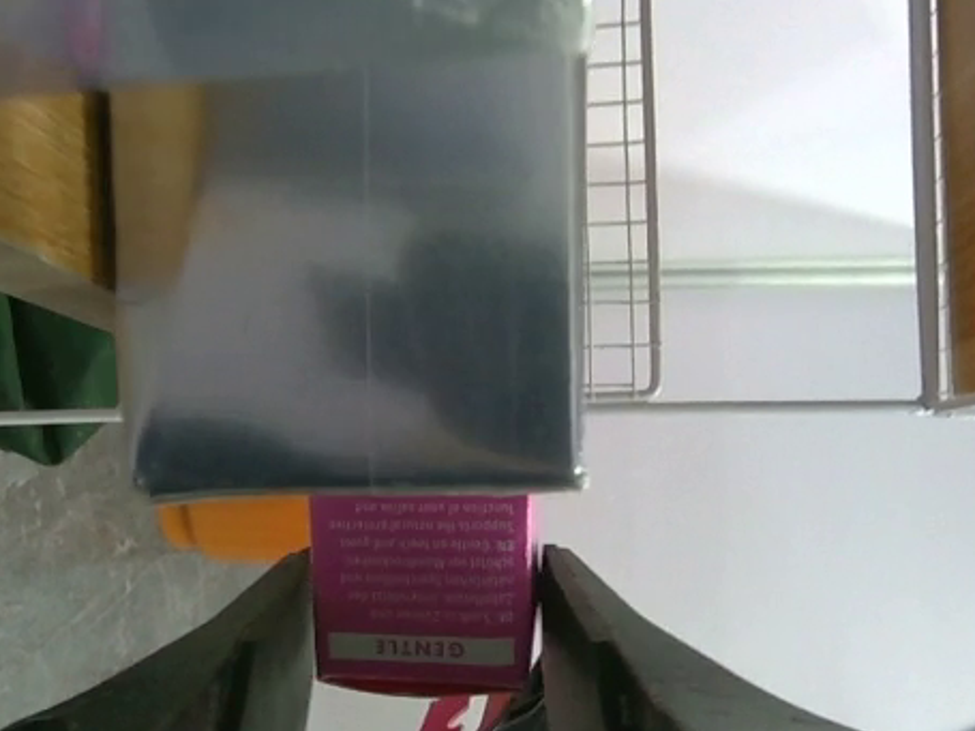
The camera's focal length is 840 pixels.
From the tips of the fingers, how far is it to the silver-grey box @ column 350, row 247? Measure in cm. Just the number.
9.4
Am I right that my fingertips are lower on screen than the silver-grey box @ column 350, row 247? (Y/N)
Y
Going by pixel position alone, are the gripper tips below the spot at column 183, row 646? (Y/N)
N
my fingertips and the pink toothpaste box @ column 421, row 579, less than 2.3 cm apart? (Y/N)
N
